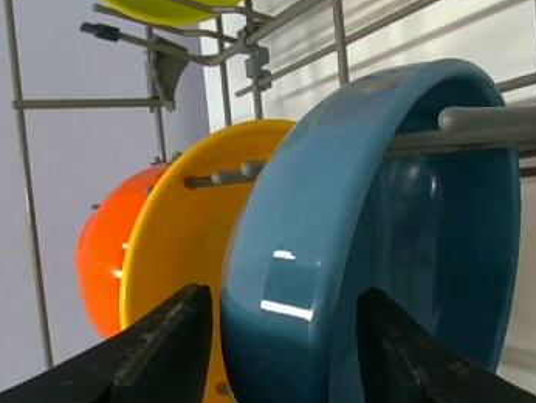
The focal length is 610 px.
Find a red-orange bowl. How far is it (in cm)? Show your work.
Position in the image: (107, 256)
Opposite edges: (88, 318), (131, 176)
Span in the image = √((131 − 88)² + (318 − 176)²) = 148 px
Real span ≈ 7.0 cm
Distance from the camera = focal length × real span / span in the image = 610 × 7.0 / 148 = 28.9 cm
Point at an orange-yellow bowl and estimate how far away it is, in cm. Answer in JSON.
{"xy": [180, 256], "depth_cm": 20.3}
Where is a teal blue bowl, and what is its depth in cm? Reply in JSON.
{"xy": [420, 242], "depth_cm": 20.2}
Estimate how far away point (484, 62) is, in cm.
23.6
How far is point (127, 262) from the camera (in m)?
0.186
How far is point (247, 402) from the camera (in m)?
0.124
